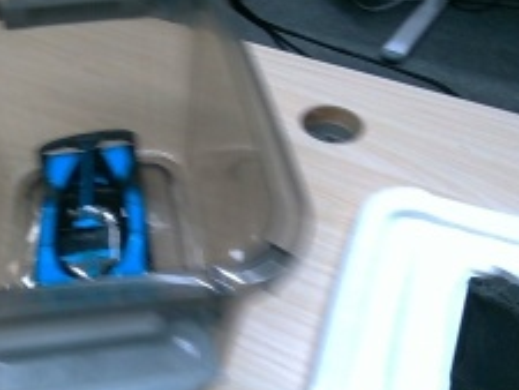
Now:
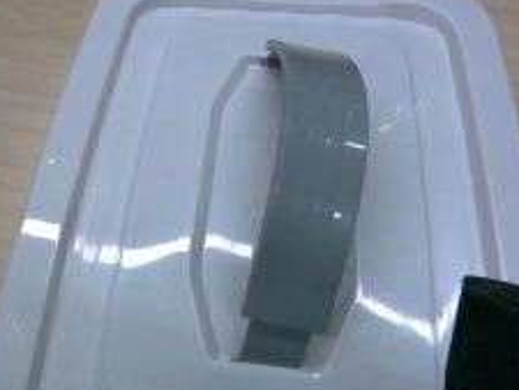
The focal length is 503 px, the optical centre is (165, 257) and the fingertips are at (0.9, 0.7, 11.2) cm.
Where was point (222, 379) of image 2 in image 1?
out of view
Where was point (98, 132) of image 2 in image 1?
[369, 296]
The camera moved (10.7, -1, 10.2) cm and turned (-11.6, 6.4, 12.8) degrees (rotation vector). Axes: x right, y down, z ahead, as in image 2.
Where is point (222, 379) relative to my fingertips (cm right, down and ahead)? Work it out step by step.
Same point in image 1: out of view, so can't triangulate
Estimated depth ≈ 15.6 cm
Right of the camera = (x - centre x) · depth / focal length = (222 - 165) · 15.6 / 503 = 1.8 cm
Down from the camera = (y - centre y) · depth / focal length = (379 - 257) · 15.6 / 503 = 3.8 cm
Offset = (right, down, depth) - fingertips = (1.8, 3.8, 15.6) - (0.9, 0.7, 11.2) = (0.9, 3.1, 4.4) cm
Between the fingers? no
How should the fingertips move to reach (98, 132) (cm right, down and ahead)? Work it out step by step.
Same point in image 1: (369, 296)
Lens distortion: small
Without the rotation = (369, 296) rotated by (11.6, -6.4, -12.8) degrees = (301, 156)
Shift in x = 301 - 98 = 203 px
Pixels from centre = 301 - 165 = 136 px
Depth = (focal length · move right - pixels from centre · move ahead) / shift = (503 · 10.7 - 136 · 10.2) / 203 = (5382.1 - 1387.2) / 203 = 3994.9 / 203 = 19.7 cm
Right of the camera = (x - centre x) · depth / focal length = (98 - 165) · 19.7 / 503 = -2.6 cm
Down from the camera = (y - centre y) · depth / focal length = (132 - 257) · 19.7 / 503 = -4.9 cm
Offset = (right, down, depth) - fingertips = (-2.6, -4.9, 19.7) - (0.9, 0.7, 11.2) = (-3.5, -5.6, 8.5) cm
Between the fingers? no
